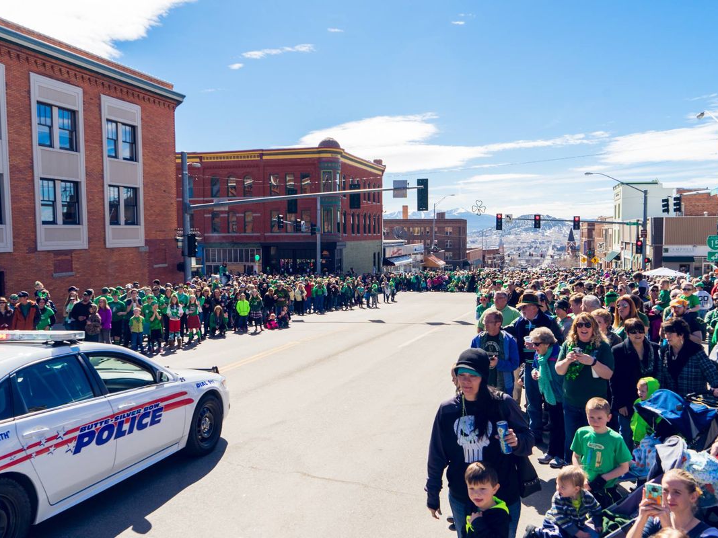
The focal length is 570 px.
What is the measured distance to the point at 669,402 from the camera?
539cm

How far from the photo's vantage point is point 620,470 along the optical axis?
5.00m

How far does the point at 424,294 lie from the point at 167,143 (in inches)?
790

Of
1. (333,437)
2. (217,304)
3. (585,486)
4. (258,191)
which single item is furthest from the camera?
(258,191)

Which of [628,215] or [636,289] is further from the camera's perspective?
[628,215]

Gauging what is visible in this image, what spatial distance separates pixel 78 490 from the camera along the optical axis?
18.1 feet

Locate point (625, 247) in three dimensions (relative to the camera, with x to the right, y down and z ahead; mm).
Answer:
(31127, -2476, 65813)

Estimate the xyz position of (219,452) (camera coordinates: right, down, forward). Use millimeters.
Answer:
(-1856, 2432, 7527)

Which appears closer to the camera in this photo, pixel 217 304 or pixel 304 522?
pixel 304 522

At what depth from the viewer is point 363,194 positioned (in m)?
58.1

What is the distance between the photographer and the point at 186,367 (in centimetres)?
1332

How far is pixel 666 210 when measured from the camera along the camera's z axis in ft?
111

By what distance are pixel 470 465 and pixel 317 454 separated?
12.8 ft

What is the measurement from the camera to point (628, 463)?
5.11 m

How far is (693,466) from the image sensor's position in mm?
4326

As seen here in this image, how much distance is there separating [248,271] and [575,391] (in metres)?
48.7

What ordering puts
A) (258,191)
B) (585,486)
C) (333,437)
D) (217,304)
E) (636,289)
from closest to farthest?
(585,486)
(333,437)
(636,289)
(217,304)
(258,191)

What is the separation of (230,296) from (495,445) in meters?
17.0

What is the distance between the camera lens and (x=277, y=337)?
1843 centimetres

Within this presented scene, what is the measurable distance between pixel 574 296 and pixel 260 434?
5.04m

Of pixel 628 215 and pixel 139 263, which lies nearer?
pixel 139 263

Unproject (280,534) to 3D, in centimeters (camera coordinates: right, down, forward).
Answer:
(-74, 252, 536)

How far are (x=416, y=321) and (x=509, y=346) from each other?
16.6 metres
